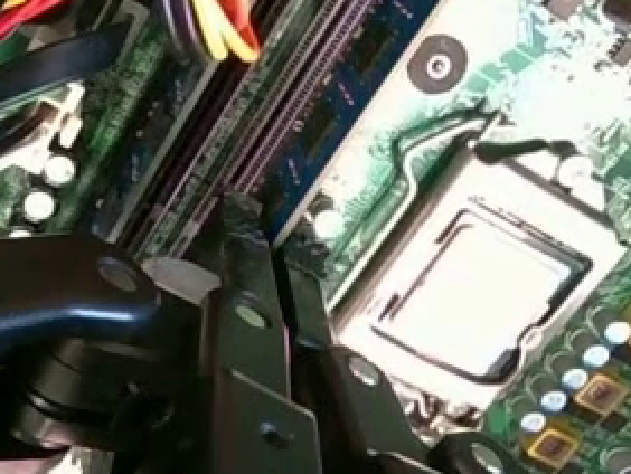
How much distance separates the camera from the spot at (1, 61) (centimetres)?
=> 12.5
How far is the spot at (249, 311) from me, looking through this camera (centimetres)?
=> 12.5
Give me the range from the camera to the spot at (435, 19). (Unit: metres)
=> 0.164
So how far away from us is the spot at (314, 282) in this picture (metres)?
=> 0.153
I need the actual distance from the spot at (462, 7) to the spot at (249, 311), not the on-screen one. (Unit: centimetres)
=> 8.4
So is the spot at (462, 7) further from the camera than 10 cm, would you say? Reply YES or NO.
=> YES.
